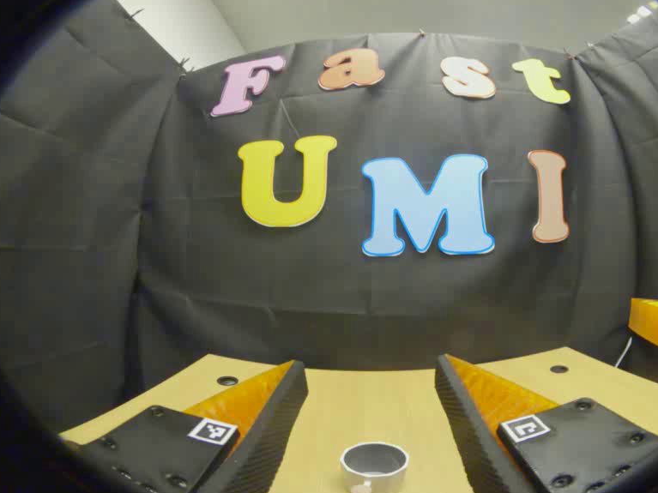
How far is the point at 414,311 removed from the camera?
26.92 inches

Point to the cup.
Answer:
(374,469)

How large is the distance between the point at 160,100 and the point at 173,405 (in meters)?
1.143

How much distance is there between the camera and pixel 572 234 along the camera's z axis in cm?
58.4

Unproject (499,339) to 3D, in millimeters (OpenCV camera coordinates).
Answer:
(478, 312, 637)

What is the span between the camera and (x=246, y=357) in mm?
766

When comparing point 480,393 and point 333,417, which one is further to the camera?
point 333,417

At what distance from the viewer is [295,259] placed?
0.743 m

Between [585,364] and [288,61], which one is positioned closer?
[585,364]

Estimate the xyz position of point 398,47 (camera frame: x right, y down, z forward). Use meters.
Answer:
(0.202, -0.773, 0.681)

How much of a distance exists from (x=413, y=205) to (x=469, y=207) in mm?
152

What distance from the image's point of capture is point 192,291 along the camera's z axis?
79.7 centimetres

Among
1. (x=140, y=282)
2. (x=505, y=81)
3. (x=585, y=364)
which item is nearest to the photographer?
(x=585, y=364)

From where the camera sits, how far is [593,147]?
0.495m

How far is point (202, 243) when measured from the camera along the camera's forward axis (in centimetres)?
79.1

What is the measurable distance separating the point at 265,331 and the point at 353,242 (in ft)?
1.281

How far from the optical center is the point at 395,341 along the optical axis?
0.692 m

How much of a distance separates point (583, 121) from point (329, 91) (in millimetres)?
857
